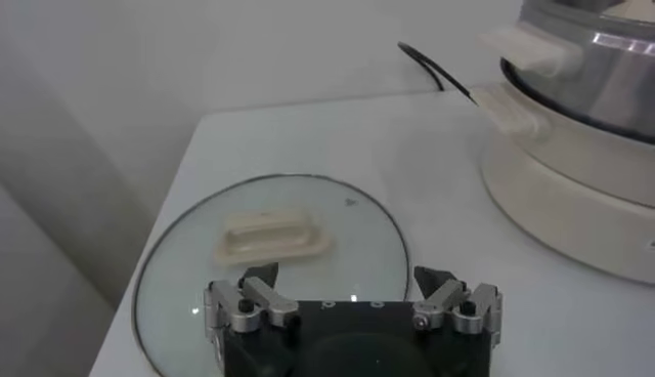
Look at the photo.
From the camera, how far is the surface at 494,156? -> That's 40.3 cm.
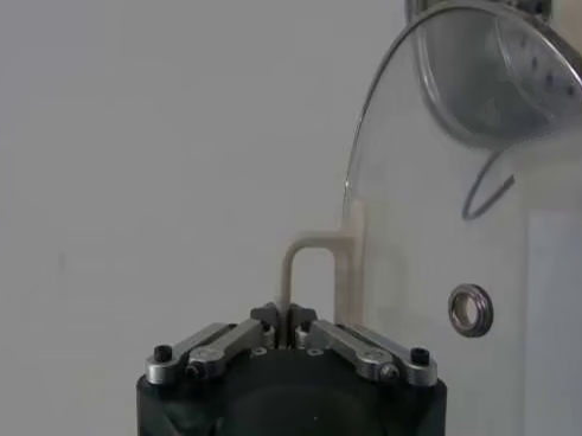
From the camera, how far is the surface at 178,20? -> That's 46.3 cm.
